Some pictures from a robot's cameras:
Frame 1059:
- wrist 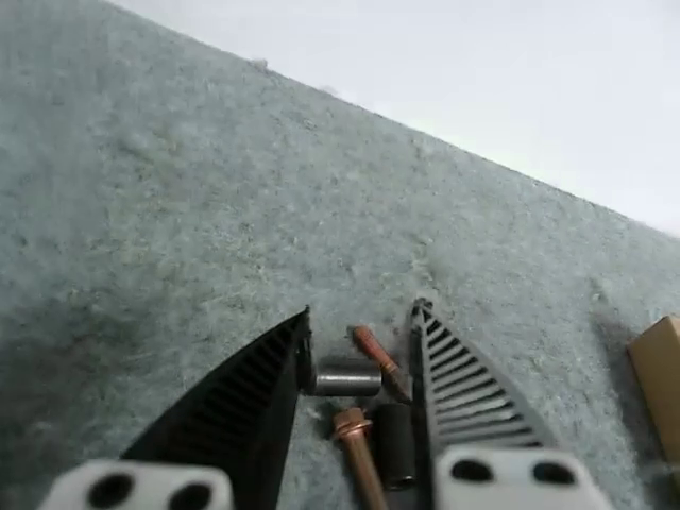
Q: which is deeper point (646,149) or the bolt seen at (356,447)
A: point (646,149)
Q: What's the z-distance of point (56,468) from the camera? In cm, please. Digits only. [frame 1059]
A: 17
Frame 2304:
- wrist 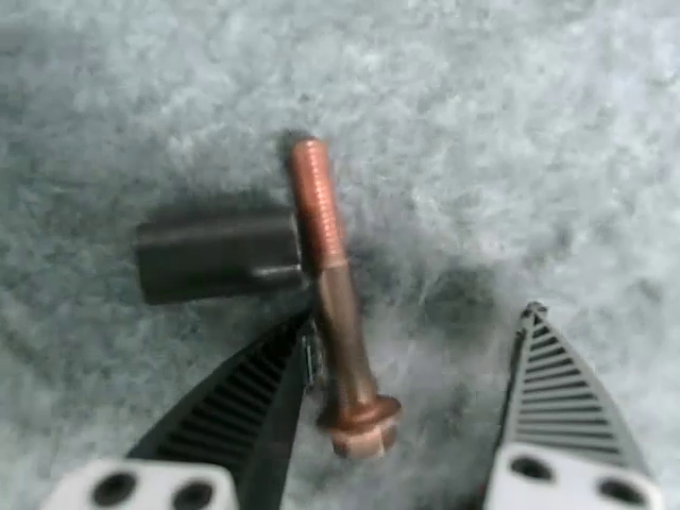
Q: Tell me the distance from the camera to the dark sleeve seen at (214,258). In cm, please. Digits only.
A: 11
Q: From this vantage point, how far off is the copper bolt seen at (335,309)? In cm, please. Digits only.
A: 12
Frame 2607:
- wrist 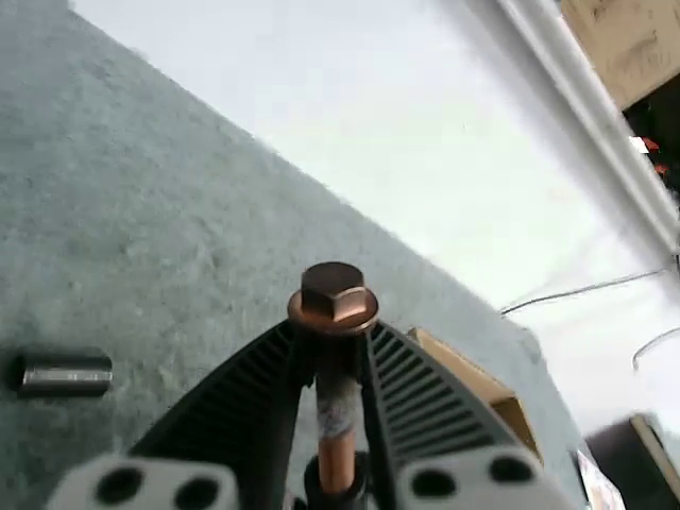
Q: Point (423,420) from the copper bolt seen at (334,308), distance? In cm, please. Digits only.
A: 3
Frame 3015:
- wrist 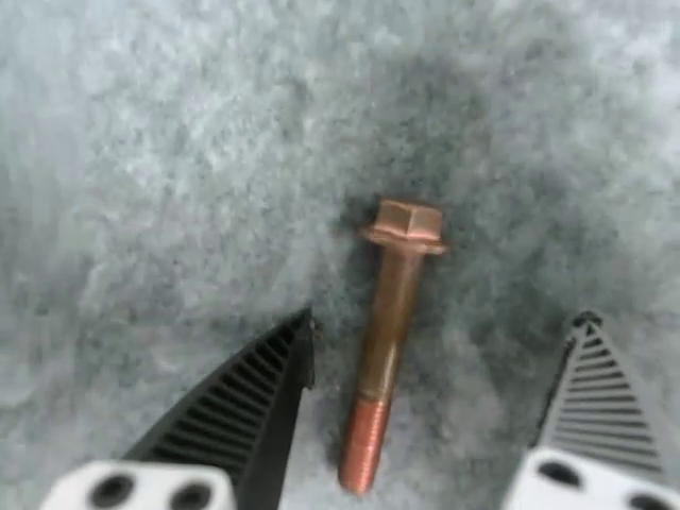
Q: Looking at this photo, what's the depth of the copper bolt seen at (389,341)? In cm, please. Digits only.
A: 12
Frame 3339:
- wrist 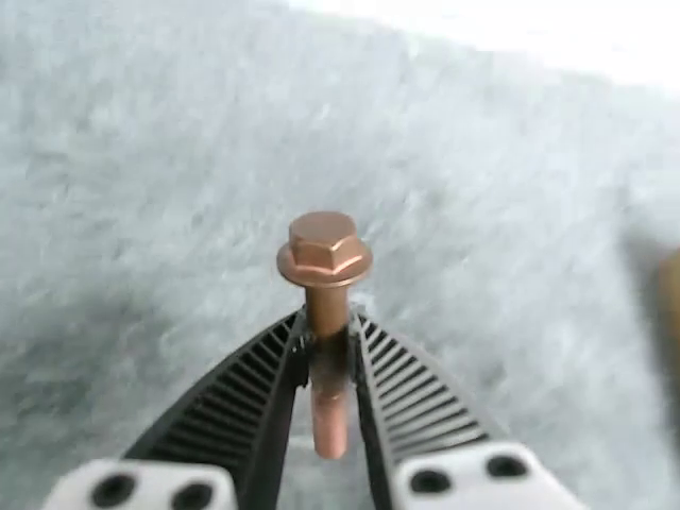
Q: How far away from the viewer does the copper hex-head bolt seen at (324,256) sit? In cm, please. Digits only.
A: 10
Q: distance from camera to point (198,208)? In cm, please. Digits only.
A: 25
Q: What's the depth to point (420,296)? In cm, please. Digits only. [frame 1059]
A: 30
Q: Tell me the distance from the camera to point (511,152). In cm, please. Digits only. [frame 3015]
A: 11
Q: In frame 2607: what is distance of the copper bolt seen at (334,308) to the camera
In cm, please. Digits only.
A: 11
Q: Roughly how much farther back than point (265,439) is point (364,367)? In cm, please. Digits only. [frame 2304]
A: 3
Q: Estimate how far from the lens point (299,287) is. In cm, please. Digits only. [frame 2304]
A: 12
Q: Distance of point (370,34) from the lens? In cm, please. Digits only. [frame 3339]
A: 36
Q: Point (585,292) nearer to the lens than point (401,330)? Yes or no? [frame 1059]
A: no
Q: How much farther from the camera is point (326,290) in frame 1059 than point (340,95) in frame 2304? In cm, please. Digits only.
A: 15
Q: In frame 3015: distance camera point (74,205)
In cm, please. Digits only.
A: 12
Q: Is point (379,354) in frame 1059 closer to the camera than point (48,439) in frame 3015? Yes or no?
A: no
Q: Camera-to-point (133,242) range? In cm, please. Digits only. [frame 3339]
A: 23
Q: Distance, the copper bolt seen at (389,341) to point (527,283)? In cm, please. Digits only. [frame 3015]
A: 4
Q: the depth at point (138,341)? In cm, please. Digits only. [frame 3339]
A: 21
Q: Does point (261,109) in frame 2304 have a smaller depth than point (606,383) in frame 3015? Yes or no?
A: no
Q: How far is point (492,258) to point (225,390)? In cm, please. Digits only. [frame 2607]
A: 61
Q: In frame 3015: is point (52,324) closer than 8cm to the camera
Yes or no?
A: no
